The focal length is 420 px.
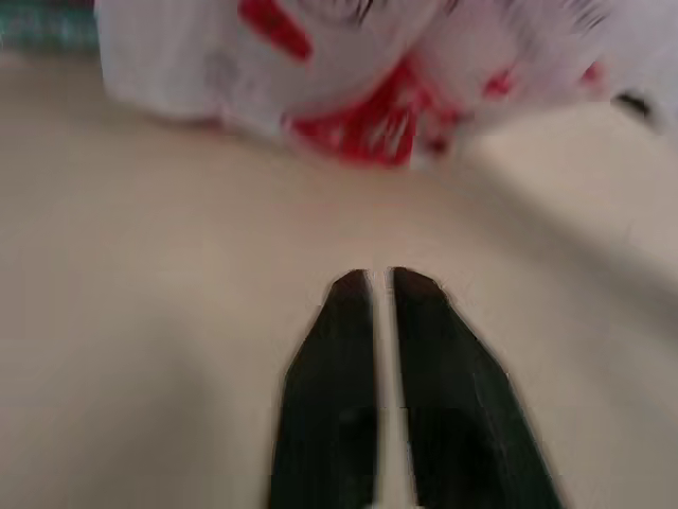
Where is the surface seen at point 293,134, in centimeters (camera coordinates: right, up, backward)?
(-2.5, 6.7, -22.8)

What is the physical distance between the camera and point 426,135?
0.242 m

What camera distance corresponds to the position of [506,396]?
0.065 m

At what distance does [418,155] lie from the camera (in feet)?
0.862

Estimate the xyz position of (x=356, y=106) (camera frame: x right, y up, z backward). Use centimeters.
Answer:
(0.9, 7.9, -21.7)

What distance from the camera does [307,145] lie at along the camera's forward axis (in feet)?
0.783

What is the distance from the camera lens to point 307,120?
0.732ft

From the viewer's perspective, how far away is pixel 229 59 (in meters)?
0.193

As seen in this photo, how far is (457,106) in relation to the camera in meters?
0.220

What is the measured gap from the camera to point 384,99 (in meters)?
0.222

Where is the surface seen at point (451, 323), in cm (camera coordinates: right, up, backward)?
(2.0, -1.2, -7.3)

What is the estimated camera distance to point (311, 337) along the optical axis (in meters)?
0.075
